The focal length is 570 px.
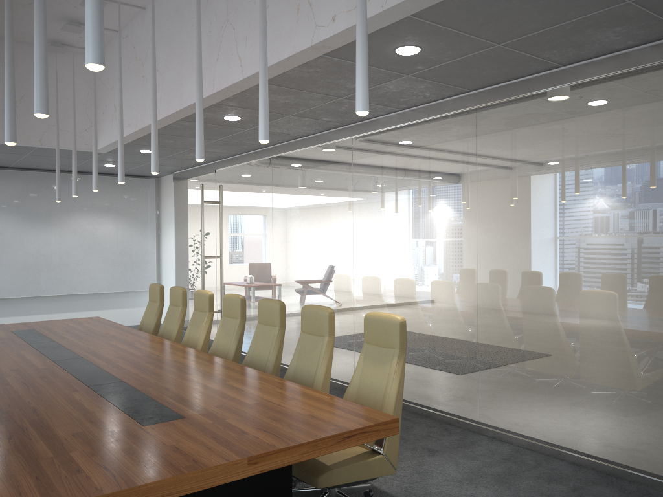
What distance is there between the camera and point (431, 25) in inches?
161

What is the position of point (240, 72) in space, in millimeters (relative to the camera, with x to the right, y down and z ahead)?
(-847, -1643, 5346)

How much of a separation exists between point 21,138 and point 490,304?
7139mm

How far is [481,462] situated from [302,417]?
2359 mm

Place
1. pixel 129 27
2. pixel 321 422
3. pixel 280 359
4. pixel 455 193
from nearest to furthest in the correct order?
pixel 321 422, pixel 280 359, pixel 455 193, pixel 129 27

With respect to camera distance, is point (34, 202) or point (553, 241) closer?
point (553, 241)

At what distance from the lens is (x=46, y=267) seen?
11474mm

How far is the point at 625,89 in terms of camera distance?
15.3 ft

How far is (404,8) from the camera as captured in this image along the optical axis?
376 centimetres

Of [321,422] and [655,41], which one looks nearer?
[321,422]

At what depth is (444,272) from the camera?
6234mm

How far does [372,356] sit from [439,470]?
126cm

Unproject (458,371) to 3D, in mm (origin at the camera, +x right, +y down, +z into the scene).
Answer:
(1345, 1310, 6101)

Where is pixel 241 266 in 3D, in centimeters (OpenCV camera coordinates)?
(-156, 32, 990)

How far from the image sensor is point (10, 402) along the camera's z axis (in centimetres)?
390

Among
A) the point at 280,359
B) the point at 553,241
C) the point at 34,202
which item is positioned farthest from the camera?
the point at 34,202

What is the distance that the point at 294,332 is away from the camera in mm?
8585

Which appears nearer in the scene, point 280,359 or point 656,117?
point 656,117

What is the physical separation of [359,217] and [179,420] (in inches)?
171

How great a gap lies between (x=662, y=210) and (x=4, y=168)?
37.0 ft

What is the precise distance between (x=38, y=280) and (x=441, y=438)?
900 cm

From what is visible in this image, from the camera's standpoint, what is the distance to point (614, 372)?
4.77 metres

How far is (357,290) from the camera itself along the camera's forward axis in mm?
7422
